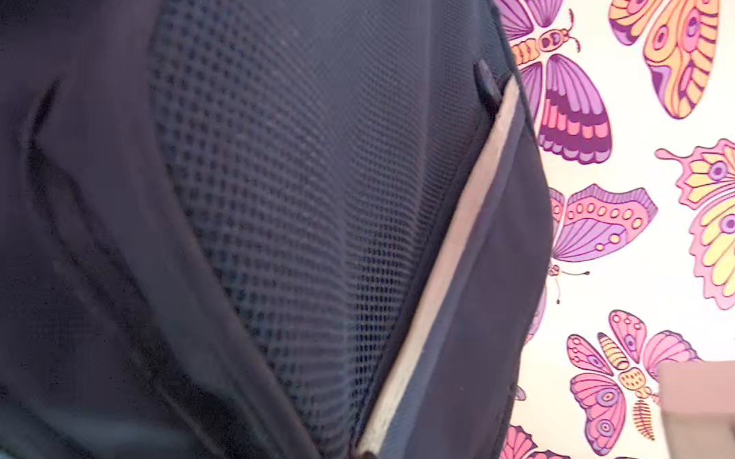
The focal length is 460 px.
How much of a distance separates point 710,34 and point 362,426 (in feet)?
2.169

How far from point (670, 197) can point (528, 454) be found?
430 mm

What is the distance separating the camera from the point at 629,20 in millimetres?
594

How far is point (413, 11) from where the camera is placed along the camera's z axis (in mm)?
123

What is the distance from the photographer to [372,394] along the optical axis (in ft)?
0.325

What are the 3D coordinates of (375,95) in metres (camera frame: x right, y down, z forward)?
(0.001, -0.028, 0.102)

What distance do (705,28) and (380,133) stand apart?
2.074 ft

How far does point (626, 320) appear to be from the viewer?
0.665 m

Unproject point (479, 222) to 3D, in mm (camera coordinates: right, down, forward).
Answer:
(36, -2, 154)

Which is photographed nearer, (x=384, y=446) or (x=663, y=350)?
(x=384, y=446)

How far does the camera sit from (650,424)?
2.223ft

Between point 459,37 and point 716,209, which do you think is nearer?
point 459,37

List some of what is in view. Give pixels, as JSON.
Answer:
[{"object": "mesh side pocket", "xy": [309, 102]}]

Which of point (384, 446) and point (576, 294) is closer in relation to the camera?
point (384, 446)

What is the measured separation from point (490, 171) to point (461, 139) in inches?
0.65

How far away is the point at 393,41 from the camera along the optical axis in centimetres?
11.0

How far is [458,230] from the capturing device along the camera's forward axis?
0.469 ft

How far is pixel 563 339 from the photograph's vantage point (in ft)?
2.332
